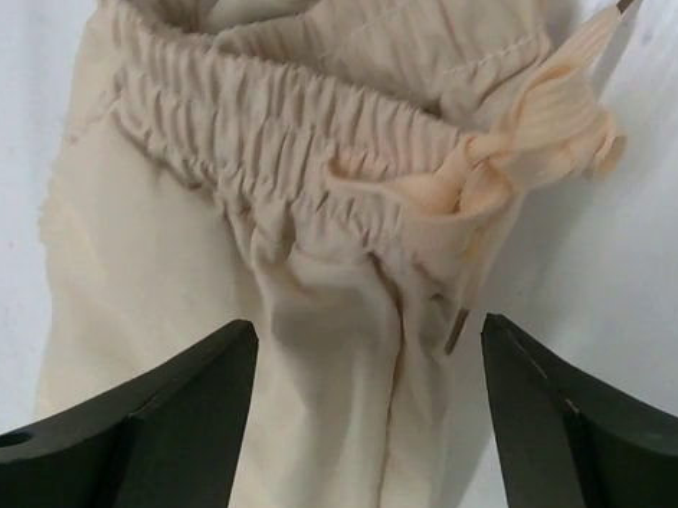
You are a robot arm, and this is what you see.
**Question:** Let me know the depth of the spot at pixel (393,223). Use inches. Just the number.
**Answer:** 5.7

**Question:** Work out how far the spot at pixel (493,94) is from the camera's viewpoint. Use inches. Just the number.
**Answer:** 5.5

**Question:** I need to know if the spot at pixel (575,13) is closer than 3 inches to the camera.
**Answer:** No.

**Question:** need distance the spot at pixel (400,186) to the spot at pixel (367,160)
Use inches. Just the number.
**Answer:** 0.5

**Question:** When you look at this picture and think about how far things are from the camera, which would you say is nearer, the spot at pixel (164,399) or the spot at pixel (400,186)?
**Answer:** spot at pixel (164,399)

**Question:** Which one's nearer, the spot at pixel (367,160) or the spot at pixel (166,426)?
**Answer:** spot at pixel (166,426)

